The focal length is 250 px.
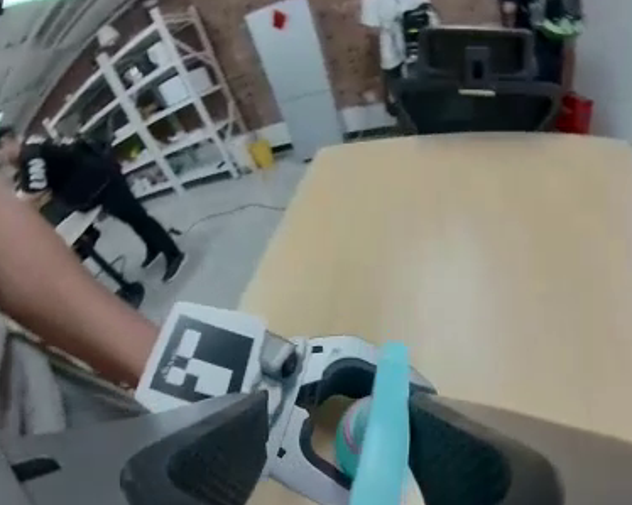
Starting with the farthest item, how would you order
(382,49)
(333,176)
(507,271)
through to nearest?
(382,49) > (333,176) > (507,271)

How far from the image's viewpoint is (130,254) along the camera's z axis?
2.547 meters

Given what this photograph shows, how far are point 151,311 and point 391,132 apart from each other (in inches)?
118.45

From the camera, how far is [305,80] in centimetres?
213.4

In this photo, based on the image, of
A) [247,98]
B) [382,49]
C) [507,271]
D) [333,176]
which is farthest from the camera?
[247,98]

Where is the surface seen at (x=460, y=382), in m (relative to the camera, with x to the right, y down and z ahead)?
(0.165, 0.148, 0.245)

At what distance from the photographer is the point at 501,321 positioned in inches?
10.87

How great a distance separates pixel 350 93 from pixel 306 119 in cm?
75.8

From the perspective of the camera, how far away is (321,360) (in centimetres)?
19.3

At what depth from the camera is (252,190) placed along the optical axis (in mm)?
2661

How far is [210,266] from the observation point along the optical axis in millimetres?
1957

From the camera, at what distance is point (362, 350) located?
0.662ft

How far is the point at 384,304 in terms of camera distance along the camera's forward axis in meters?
0.351

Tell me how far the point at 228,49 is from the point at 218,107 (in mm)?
718

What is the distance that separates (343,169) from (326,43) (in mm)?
2643

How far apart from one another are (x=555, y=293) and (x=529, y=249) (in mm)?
88

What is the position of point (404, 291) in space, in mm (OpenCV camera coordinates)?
(129, 56, 355)

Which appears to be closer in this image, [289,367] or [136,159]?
[289,367]

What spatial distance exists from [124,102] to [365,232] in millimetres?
3597

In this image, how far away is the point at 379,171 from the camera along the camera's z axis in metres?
0.608

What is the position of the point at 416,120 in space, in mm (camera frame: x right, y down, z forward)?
(338, -459, 795)

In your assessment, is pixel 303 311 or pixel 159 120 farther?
pixel 159 120

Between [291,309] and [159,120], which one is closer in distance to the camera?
[291,309]
